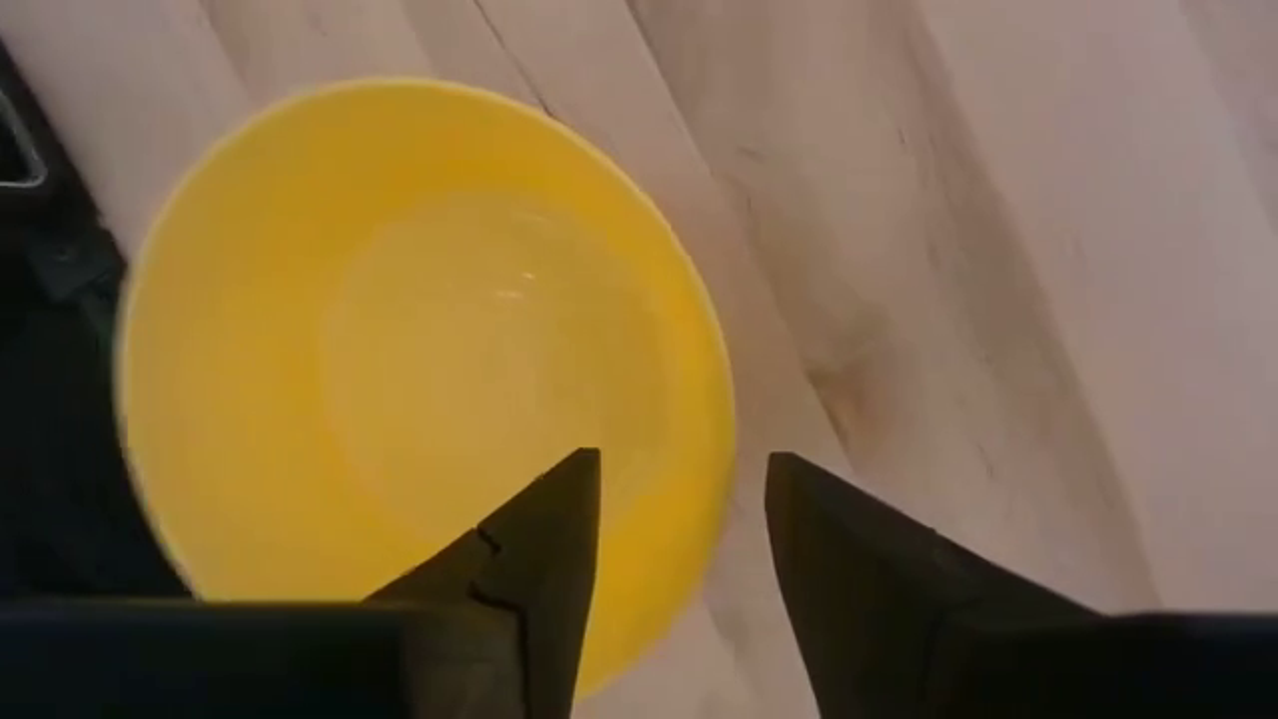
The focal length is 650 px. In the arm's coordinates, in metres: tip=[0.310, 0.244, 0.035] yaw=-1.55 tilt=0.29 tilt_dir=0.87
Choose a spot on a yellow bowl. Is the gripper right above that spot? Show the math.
Yellow bowl: pixel (400, 342)
Going straight down, the gripper lands at: (725, 408)
Offset right in the picture: about -0.068 m
Offset up in the picture: about 0.016 m
Picture right, in the arm's axes = (cos(yaw), sin(yaw)) = (cos(-1.55), sin(-1.55)) = (0.021, -1.000)
Picture up, in the arm's axes = (-sin(yaw), cos(yaw)) = (1.000, 0.021)
Move = offset right * picture right + offset up * picture up = -0.068 * (0.021, -1.000) + 0.016 * (1.000, 0.021) = (0.015, 0.068) m
New position = tip + move = (0.310, 0.244) + (0.015, 0.068) = (0.325, 0.312) m
Length of the move = sqrt(0.015^2 + 0.068^2) = 0.070 m
Lined up (within 0.02 m)? 0.070 >= 0.02, so no
